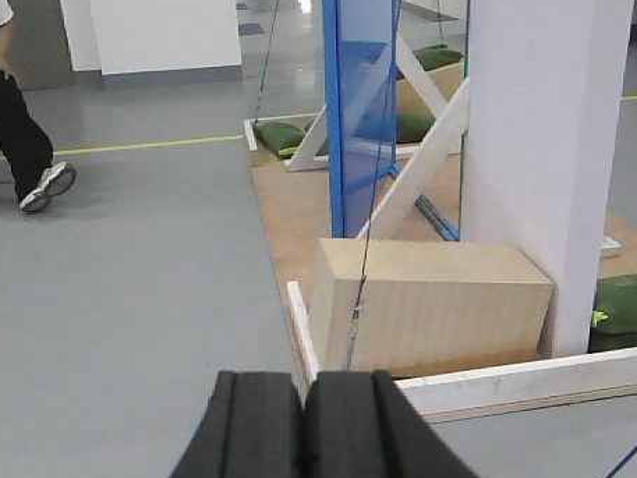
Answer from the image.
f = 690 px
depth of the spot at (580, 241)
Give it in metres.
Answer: 1.49 m.
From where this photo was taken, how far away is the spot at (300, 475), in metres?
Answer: 0.10 m.
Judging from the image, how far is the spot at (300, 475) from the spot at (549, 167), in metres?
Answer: 1.52 m.
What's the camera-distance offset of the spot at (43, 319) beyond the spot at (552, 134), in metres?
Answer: 0.55 m.
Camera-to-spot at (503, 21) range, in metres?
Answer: 1.67 m.
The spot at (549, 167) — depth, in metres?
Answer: 1.52 m.
